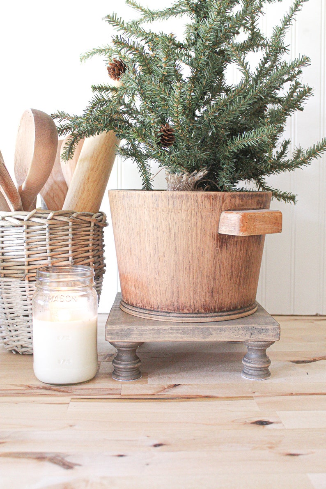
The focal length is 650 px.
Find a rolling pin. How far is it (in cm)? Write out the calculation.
Pixel: (92, 173)
Endpoints: (77, 212), (110, 130)
Size in the image = sqrt((110 - 77)^2 + (212 - 130)^2) = 88 px
Actual size: about 11.7 cm
Depth = focal length * actual size / size in the image = 650 * 11.7 / 88 = 86.4 cm
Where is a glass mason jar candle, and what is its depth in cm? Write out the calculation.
Pixel: (65, 324)
Endpoints: (64, 383), (65, 266)
Size in the image = sqrt((65 - 64)^2 + (383 - 266)^2) = 117 px
Actual size: about 13.8 cm
Depth = focal length * actual size / size in the image = 650 * 13.8 / 117 = 76.7 cm
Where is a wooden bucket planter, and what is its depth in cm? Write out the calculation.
Pixel: (190, 251)
Endpoints: (117, 255), (280, 231)
Size in the image = sqrt((280 - 117)^2 + (255 - 231)^2) = 165 px
Actual size: about 19.4 cm
Depth = focal length * actual size / size in the image = 650 * 19.4 / 165 = 76.4 cm
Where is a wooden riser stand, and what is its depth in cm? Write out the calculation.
Pixel: (178, 331)
Endpoints: (105, 337), (278, 338)
Size in the image = sqrt((278 - 105)^2 + (338 - 337)^2) = 173 px
Actual size: about 20.3 cm
Depth = focal length * actual size / size in the image = 650 * 20.3 / 173 = 76.3 cm
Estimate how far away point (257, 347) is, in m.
0.780
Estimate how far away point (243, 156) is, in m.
0.830
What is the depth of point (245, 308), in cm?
81.0
